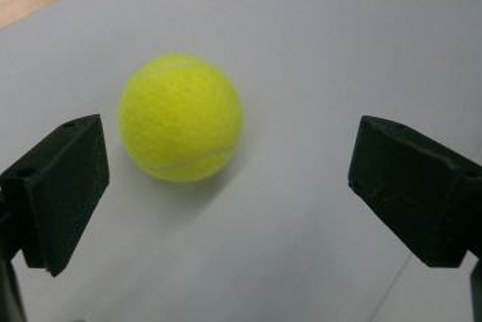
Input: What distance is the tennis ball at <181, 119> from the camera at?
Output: The tennis ball at <181, 119> sits about 5.1 inches away.
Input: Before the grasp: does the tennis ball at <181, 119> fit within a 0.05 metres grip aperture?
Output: No.
